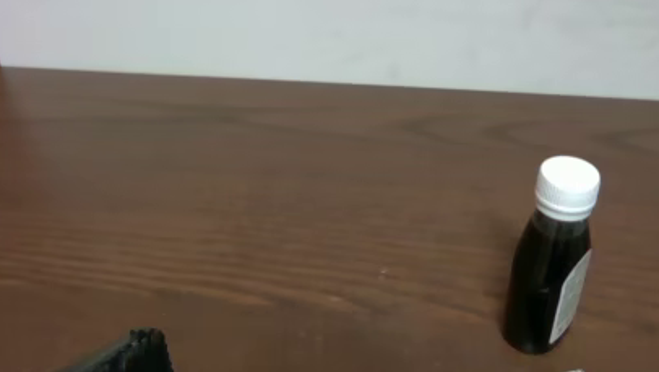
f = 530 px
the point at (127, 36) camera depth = 65.0 cm
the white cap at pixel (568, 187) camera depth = 23.8 cm
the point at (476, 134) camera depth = 50.8 cm
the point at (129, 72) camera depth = 68.1 cm
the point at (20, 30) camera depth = 67.9 cm
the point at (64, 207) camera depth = 45.0 cm
